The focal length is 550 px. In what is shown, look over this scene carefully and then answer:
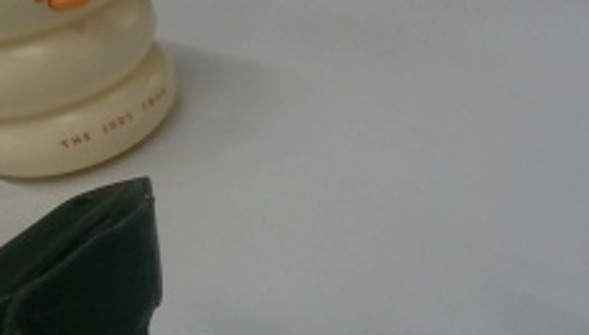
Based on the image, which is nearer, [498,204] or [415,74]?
[498,204]

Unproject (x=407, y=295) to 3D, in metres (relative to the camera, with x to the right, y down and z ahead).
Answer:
(0.038, 0.042, 0.179)

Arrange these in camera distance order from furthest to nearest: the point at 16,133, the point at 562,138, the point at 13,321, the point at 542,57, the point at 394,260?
the point at 542,57, the point at 16,133, the point at 562,138, the point at 394,260, the point at 13,321

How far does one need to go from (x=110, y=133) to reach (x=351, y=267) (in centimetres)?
12.7

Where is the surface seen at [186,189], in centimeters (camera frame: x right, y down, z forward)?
(-4.5, 0.9, 24.3)

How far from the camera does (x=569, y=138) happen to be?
22.5 cm

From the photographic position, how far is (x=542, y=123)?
236 mm

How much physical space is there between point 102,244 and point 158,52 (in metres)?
0.216

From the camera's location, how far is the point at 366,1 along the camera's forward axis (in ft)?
1.205

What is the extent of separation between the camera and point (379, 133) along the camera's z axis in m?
0.250

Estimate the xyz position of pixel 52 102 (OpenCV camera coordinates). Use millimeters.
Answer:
(-97, -26, 239)

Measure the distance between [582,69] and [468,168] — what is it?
0.098m

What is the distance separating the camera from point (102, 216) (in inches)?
3.08

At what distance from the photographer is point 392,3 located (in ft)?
1.170

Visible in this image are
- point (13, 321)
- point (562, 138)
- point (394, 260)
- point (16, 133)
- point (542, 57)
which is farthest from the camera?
point (542, 57)

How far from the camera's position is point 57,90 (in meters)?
0.236

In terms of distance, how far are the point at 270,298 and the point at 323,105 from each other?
0.117m

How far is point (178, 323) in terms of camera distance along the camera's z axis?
18.9 cm

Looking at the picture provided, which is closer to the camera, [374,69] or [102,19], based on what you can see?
[102,19]

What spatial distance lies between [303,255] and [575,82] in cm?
16.3

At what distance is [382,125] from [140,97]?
0.360 feet

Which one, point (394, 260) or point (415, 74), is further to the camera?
point (415, 74)

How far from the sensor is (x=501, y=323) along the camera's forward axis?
0.164m
